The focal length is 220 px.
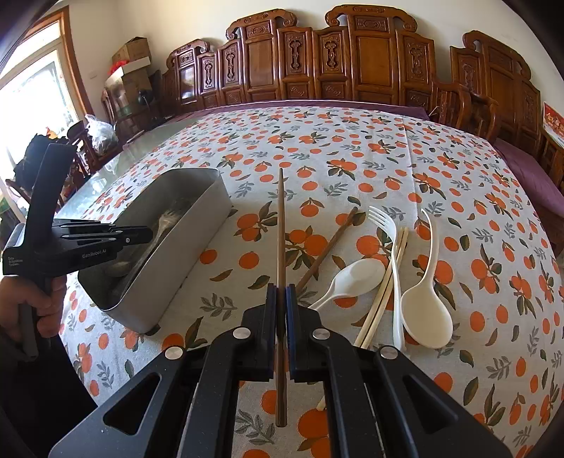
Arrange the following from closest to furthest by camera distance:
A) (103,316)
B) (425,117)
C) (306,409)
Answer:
(306,409), (103,316), (425,117)

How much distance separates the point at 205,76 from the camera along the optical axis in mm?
1250

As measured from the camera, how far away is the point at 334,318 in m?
0.164

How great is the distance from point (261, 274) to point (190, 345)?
0.094m

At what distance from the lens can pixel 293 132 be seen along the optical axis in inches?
17.01

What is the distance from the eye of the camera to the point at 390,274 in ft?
0.582

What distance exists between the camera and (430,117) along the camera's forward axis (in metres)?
0.740

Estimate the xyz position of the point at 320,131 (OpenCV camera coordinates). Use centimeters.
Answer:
(8.4, -22.4, 41.6)

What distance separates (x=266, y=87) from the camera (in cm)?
114.6

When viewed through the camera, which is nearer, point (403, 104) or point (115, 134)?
point (403, 104)

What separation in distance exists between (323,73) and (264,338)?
52.70 inches

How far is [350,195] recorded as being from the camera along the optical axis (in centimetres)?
26.3

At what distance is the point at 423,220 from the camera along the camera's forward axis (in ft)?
0.708

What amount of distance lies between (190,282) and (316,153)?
0.284m

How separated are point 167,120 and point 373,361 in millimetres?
1961

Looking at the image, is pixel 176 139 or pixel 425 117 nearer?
pixel 176 139

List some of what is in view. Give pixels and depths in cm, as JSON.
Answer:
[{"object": "orange-print cloth", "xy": [353, 148], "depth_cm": 35.0}, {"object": "dark wooden chopstick", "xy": [280, 226], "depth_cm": 16.1}, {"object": "white plastic fork", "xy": [396, 282], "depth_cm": 16.5}]

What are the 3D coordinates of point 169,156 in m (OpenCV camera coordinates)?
(-0.290, -0.212, 0.482)
